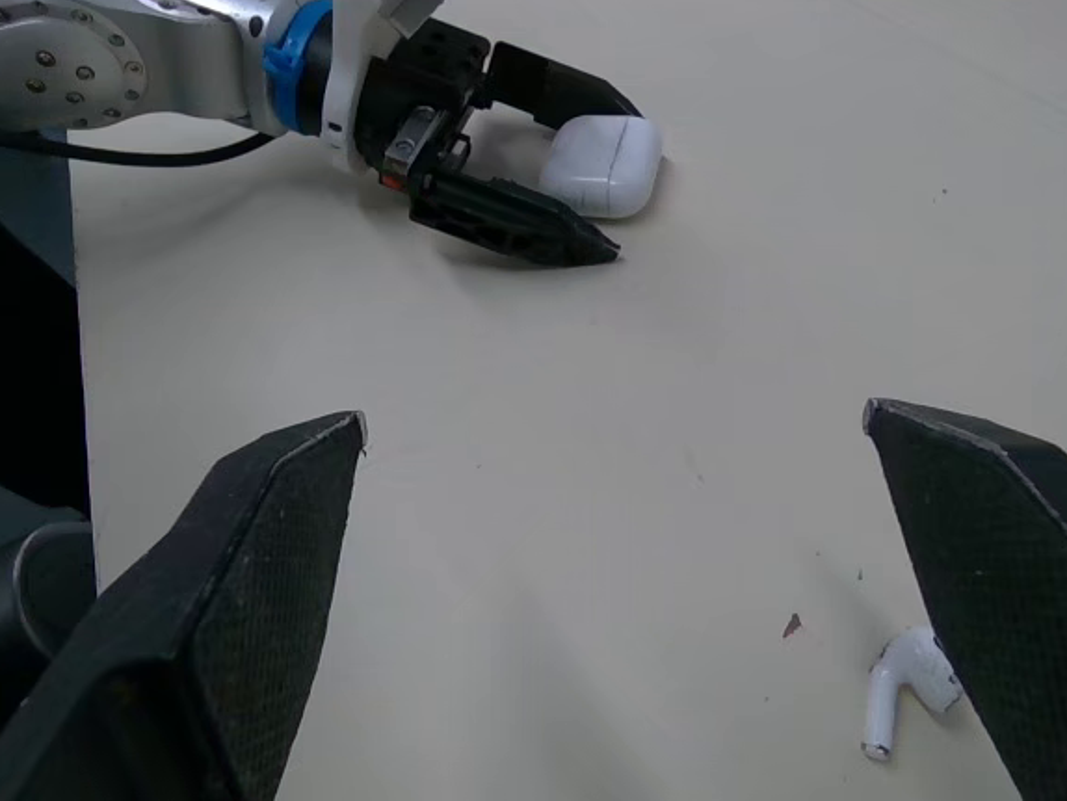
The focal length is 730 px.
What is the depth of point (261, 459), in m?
0.078
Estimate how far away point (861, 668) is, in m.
0.174
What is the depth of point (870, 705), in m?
0.165
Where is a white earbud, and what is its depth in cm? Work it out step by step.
Location: (603, 164)
Edges: (553, 151), (656, 178)
Size in the image = √((656 - 553)² + (178 - 151)²) = 106 px
True size ≈ 4.1 cm
Depth = focal length × true size / size in the image = 730 × 4.1 / 106 = 28.2 cm
